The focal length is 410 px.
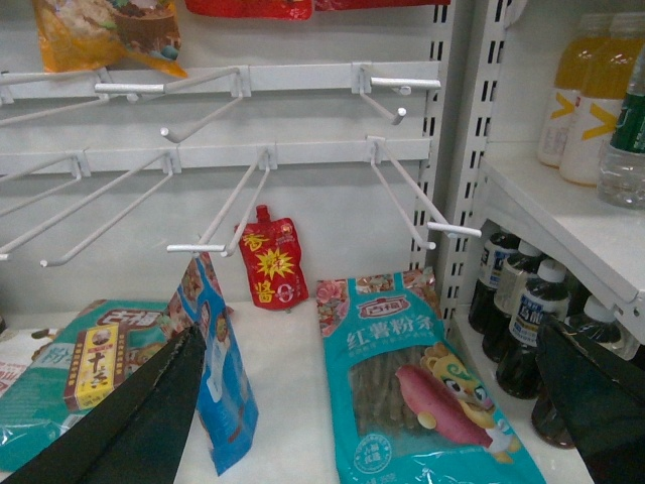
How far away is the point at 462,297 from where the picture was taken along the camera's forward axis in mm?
733

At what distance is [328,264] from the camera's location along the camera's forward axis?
0.675 m

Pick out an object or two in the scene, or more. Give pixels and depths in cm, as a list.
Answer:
- pale back panel (333, 216): 63.1 cm

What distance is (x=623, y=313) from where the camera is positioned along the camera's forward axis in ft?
1.047

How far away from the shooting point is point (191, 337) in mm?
92

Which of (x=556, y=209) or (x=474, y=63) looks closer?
(x=556, y=209)

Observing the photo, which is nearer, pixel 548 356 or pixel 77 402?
pixel 548 356

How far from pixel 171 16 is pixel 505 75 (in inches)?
16.61

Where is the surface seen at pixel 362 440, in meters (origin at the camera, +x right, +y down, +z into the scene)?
(0.034, 0.203, 0.435)

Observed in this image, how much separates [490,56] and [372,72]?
0.544 feet

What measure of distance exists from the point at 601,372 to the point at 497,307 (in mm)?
563

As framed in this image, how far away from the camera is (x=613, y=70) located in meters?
0.424

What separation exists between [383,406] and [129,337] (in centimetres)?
32.8

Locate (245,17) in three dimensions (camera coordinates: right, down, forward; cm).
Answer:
(-9.6, -26.4, 45.2)

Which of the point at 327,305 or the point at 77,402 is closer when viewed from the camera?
the point at 77,402

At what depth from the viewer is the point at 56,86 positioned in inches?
19.11

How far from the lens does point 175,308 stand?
331 millimetres

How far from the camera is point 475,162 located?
607 millimetres
